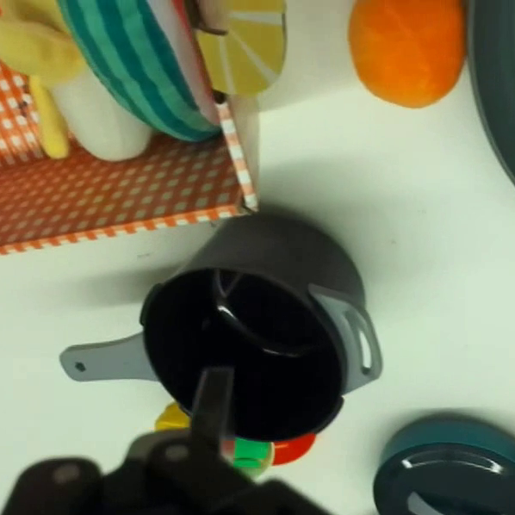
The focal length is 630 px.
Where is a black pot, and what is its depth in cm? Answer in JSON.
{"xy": [249, 345], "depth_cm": 41.9}
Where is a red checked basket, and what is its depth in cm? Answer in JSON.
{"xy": [50, 200], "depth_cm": 33.5}
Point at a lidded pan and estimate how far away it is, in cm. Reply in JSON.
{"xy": [460, 477], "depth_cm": 41.1}
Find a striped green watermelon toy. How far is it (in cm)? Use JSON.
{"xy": [138, 64], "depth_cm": 25.8}
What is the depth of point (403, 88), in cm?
28.3
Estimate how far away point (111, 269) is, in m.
0.431
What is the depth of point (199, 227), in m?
0.398
